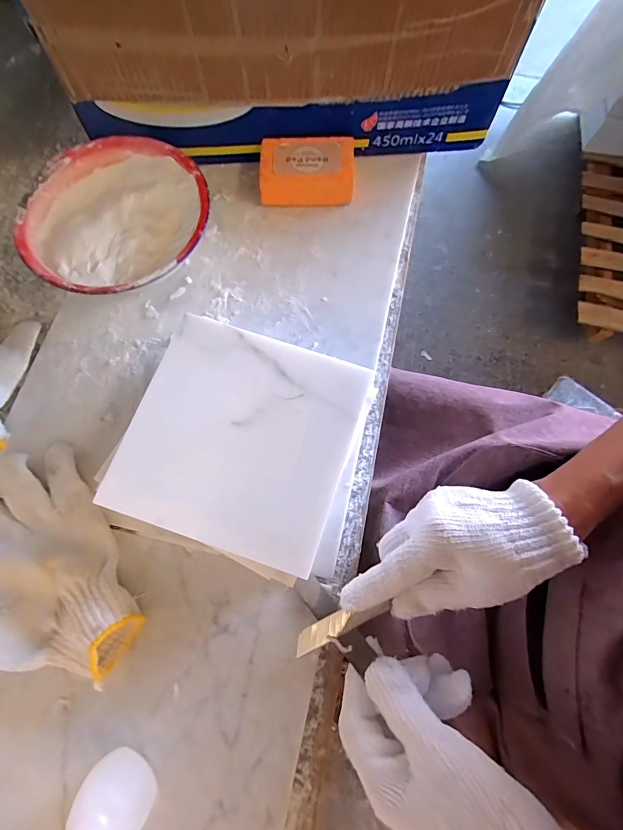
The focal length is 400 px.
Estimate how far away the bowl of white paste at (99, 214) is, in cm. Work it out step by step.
Edge pixels: (15, 221), (208, 219)
Actual span ≈ 18.2 cm
Span in the image = √((208 − 15)² + (221 − 219)²) = 193 px
Depth = focal length × actual span / span in the image = 400 × 18.2 / 193 = 37.7 cm
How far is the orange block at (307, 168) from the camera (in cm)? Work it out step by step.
Edge pixels: (259, 171), (354, 171)
Actual span ≈ 9.7 cm
Span in the image = 354 − 259 = 95 px
Depth = focal length × actual span / span in the image = 400 × 9.7 / 95 = 40.8 cm
